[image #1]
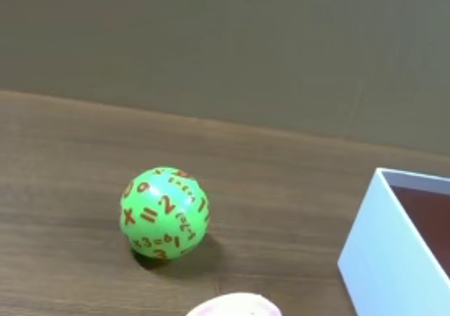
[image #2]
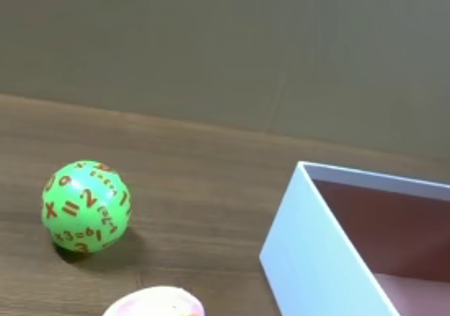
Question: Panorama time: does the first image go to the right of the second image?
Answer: no

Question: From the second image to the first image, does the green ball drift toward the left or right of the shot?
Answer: right

